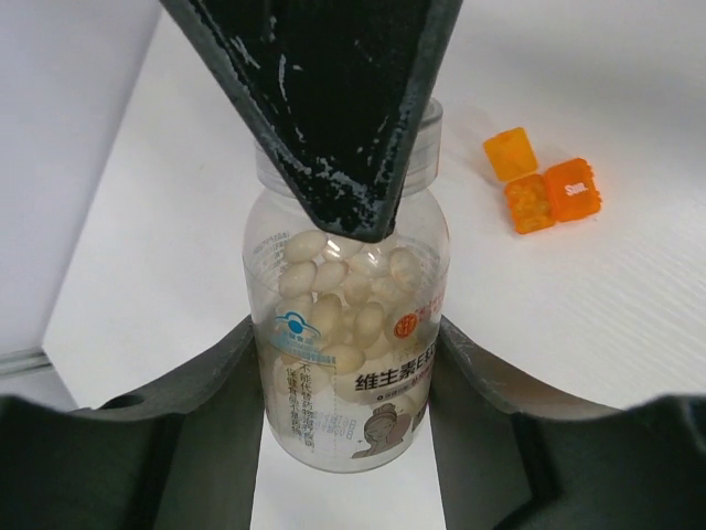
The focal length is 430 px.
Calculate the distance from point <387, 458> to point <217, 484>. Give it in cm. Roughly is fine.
They're about 6 centimetres apart.
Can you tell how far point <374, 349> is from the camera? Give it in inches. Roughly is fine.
4 inches or so.
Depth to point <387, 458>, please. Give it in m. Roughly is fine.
I'd say 0.13 metres.
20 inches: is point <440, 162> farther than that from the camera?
Nope.
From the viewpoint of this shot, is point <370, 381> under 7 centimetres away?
Nope.
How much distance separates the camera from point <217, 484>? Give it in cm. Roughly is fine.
Estimated at 9 centimetres.
